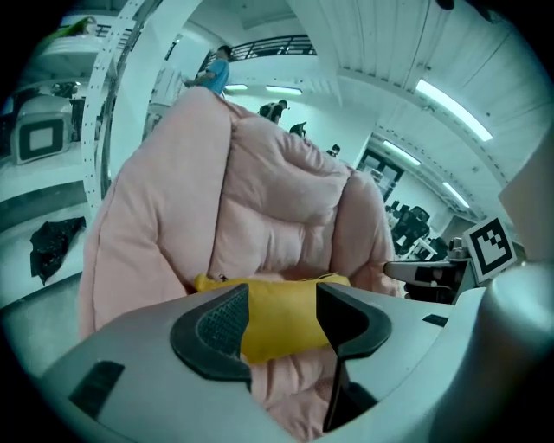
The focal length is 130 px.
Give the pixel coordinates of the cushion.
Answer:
(277, 316)

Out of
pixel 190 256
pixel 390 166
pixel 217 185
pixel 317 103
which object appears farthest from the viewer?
pixel 390 166

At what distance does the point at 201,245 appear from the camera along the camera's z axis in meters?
0.207

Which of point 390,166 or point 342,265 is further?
point 390,166

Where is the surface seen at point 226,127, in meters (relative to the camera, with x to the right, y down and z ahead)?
(-0.109, -0.186, 0.219)

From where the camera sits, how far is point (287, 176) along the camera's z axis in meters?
0.285

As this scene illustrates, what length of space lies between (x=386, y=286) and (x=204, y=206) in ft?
1.512

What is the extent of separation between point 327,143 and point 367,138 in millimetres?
1042

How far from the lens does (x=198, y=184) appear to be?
0.615 ft

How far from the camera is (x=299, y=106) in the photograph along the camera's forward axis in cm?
305.7

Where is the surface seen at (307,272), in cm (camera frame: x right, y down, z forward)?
(7.6, 14.6, 35.3)

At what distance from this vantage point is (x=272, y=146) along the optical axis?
0.256m

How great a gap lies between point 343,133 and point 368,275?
146.38 inches

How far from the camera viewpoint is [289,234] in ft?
1.114

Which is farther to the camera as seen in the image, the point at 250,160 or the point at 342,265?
the point at 342,265

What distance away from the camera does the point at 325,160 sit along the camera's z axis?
32.5cm

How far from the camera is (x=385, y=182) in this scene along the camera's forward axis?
388.2 cm

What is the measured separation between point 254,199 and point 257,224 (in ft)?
0.186
